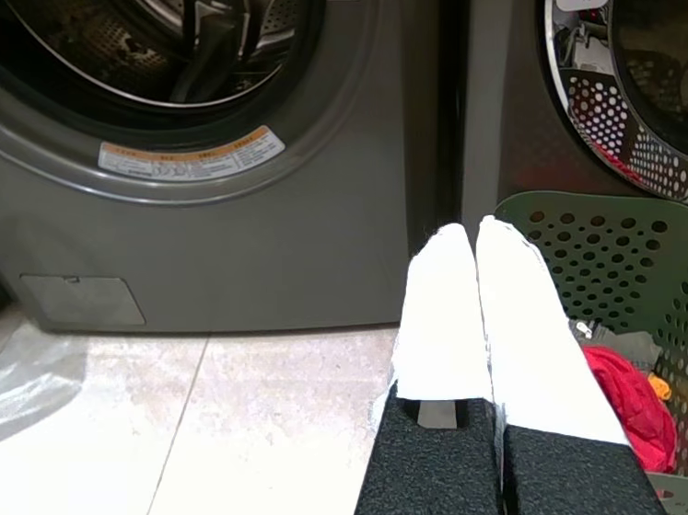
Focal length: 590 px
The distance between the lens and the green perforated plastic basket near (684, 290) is 74.8 cm.
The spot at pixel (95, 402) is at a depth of 97.7 cm.
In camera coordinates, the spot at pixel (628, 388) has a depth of 69.1 cm.
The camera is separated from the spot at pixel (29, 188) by 85.0 cm.
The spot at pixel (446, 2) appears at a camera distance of 67.4 cm.
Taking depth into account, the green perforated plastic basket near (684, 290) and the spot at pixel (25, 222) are 90.7 cm apart.
